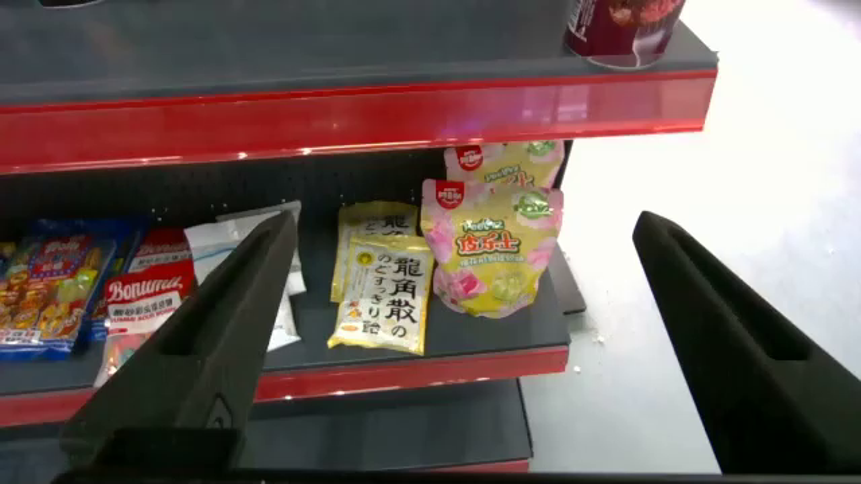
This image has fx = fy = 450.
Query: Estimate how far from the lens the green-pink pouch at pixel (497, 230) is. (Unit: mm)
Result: 540 millimeters
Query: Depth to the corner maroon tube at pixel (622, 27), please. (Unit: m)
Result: 0.257 meters
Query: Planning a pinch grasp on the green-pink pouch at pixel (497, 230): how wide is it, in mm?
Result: 156 millimeters
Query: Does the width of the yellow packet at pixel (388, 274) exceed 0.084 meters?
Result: Yes
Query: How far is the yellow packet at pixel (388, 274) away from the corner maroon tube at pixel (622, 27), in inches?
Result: 18.2 inches
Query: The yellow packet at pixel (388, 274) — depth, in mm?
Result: 650 millimeters
